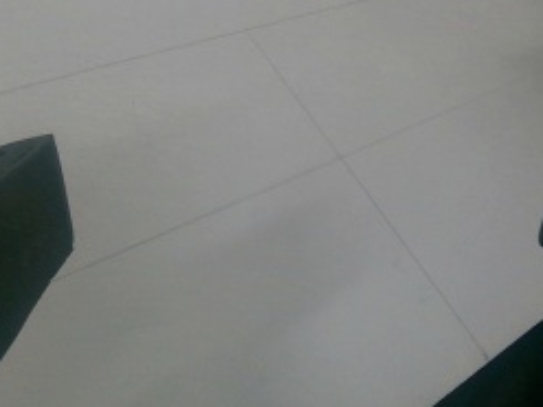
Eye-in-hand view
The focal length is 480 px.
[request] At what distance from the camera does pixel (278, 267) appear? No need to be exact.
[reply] around 8 inches
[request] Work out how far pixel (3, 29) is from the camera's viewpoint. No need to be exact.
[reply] around 9 inches
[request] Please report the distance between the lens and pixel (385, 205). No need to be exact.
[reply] around 9 inches
